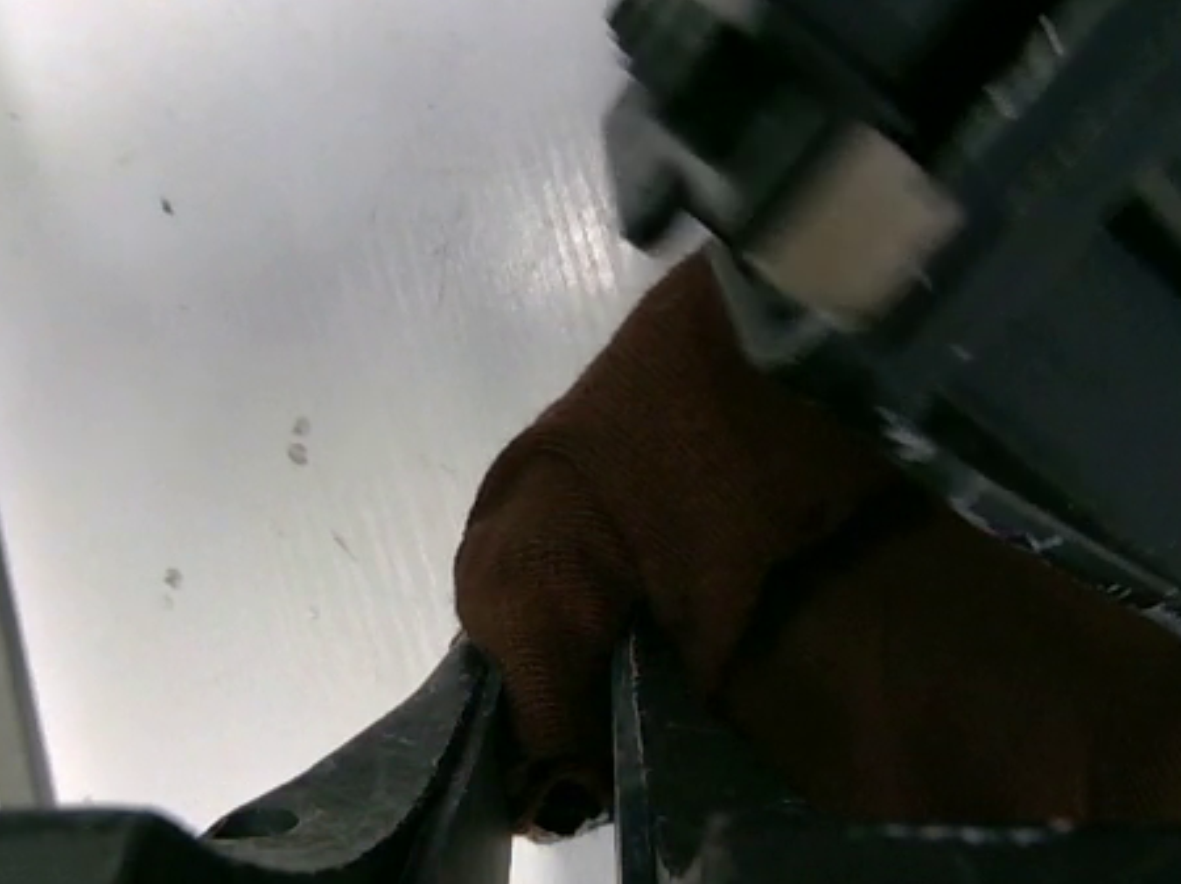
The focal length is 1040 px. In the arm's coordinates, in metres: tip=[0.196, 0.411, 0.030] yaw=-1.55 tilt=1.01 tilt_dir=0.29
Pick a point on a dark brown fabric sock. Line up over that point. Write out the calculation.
Dark brown fabric sock: pixel (919, 670)
Where the gripper would land: (622, 629)
Error right in the picture: about 0.047 m
Error up in the picture: about -0.005 m
Picture right, in the arm's axes = (cos(yaw), sin(yaw)) = (cos(-1.55), sin(-1.55)) = (0.021, -1.000)
Picture up, in the arm's axes = (-sin(yaw), cos(yaw)) = (1.000, 0.021)
Move = error right * picture right + error up * picture up = 0.047 * (0.021, -1.000) + (-0.005) * (1.000, 0.021) = (-0.004, -0.047) m
New position = tip + move = (0.196, 0.411) + (-0.004, -0.047) = (0.192, 0.364) m
Length of the move = sqrt((-0.004)^2 + (-0.047)^2) = 0.047 m
Lined up before moving (within 0.02 m)? 0.047 >= 0.02, so no
